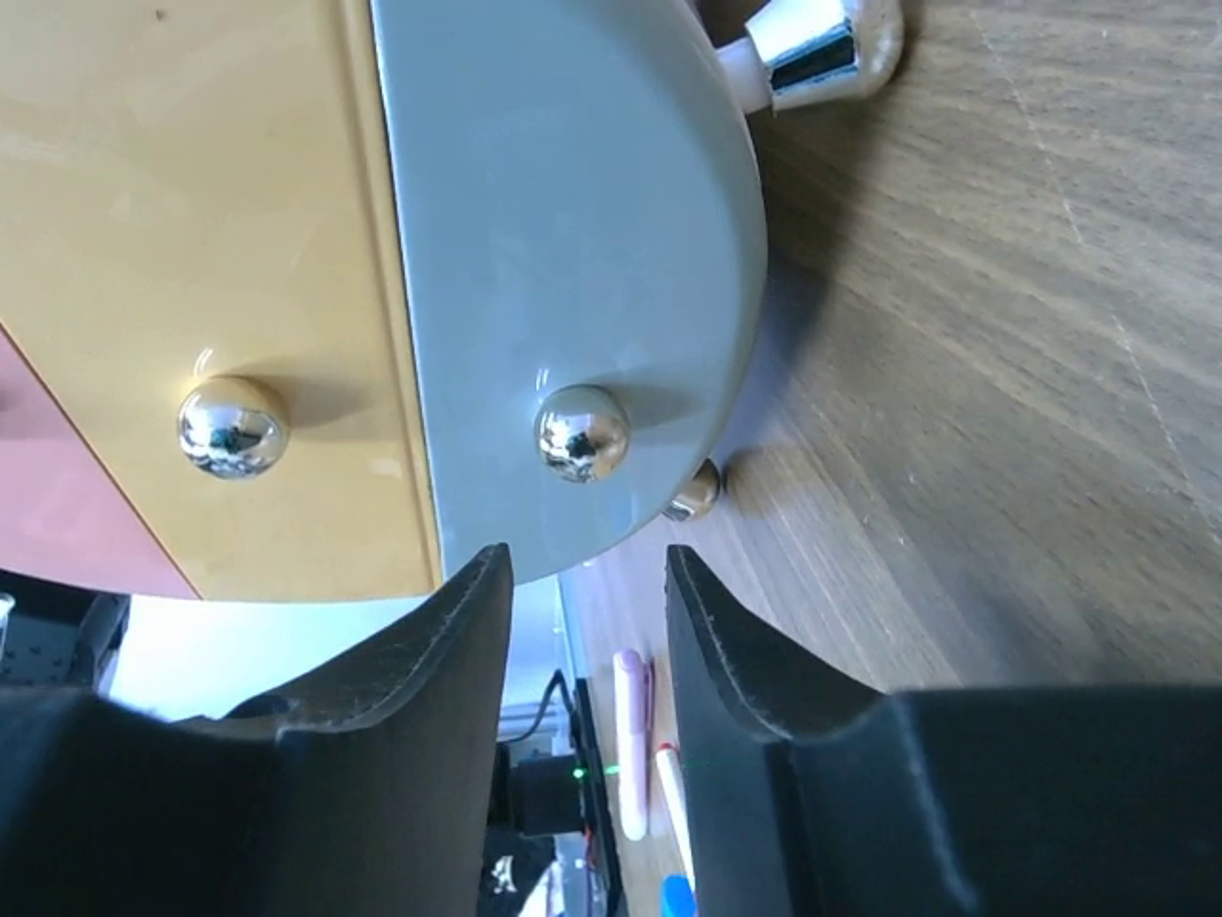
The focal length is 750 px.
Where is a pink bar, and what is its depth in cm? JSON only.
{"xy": [69, 526], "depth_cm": 20.2}
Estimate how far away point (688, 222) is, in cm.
14.4
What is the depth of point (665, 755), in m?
0.347
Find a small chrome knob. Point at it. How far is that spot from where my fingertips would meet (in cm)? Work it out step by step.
Where the fingertips would meet: pixel (585, 561), depth ≈ 14.9 cm
Small chrome knob: pixel (583, 421), depth ≈ 17.0 cm
Ahead = object depth - fingertip depth = 17.0 - 14.9 = 2.1 cm
Right of the fingertips ≈ -0.1 cm
Down from the fingertips ≈ -2.9 cm
Straight-line distance = √(ahead² + right² + down²) = √(2.1² + (-0.1)² + (-2.9)²) = 3.6 cm
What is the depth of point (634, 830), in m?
0.420
